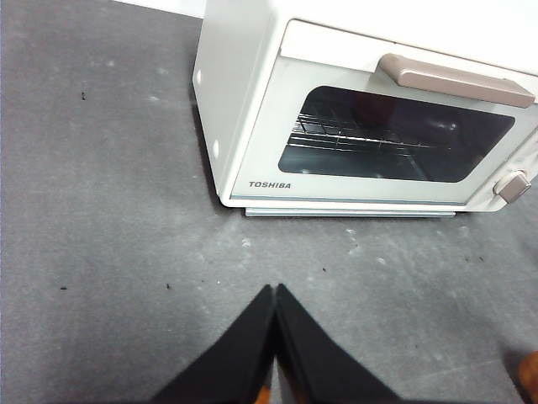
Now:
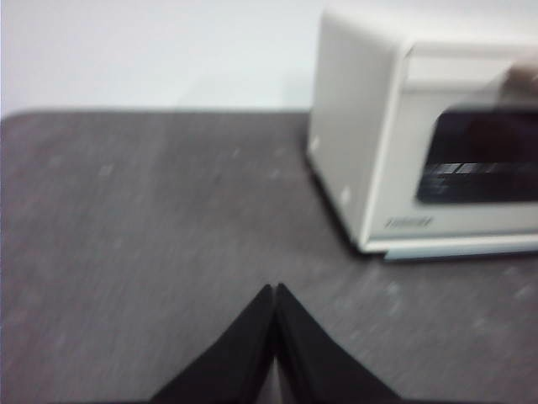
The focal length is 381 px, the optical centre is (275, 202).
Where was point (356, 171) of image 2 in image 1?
[226, 130]
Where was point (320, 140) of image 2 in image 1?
[202, 75]
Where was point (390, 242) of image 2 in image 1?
[251, 200]
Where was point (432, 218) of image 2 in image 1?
[291, 183]
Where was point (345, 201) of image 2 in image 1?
[215, 154]
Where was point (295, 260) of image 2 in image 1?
[157, 206]
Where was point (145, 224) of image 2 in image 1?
out of view
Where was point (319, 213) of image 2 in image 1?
[193, 154]
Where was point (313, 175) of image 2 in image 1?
[194, 108]
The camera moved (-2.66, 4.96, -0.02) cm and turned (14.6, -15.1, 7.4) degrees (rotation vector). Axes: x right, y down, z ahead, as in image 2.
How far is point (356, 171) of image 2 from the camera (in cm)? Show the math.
In image 1: (226, 130)
Lens distortion: small
With the camera's turn undone = (226, 130) rotated by (-14.6, 15.1, -7.4) degrees = (325, 229)
Parallax in y = 229 − 171 = 58 px
Pixels from centre = 229 − 202 = 27 px
Depth = (focal length × move down − pixels from centre × move ahead) ÷ parallax = (381 × 4.96 − 27 × (-0.02)) ÷ 58 = (1889.76 − (-0.54)) ÷ 58 = 1890.3 ÷ 58 = 32.6 cm
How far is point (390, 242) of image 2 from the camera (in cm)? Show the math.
In image 1: (251, 200)
Lens distortion: small
With the camera's turn undone = (251, 200) rotated by (-14.6, 15.1, -7.4) degrees = (360, 297)
Parallax in y = 297 − 242 = 55 px
Pixels from centre = 297 − 202 = 95 px
Depth = (focal length × move down − pixels from centre × move ahead) ÷ parallax = (381 × 4.96 − 95 × (-0.02)) ÷ 55 = (1889.76 − (-1.9)) ÷ 55 = 1891.66 ÷ 55 = 34.4 cm
